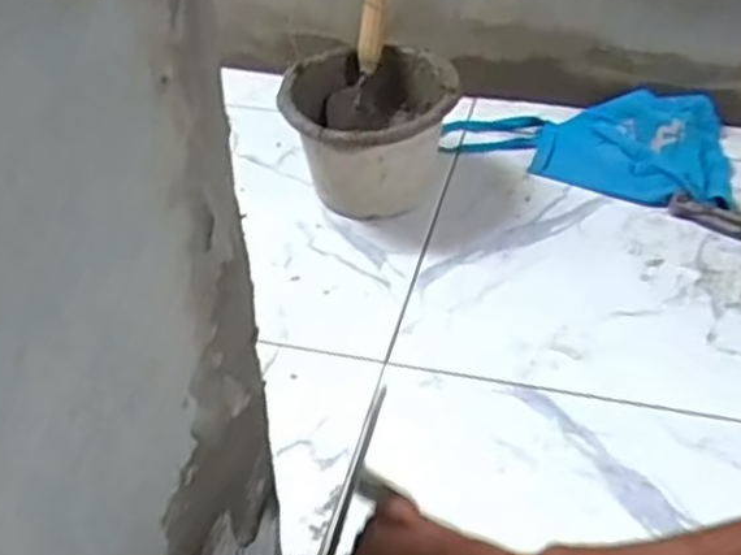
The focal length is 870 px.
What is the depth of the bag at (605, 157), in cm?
121.8
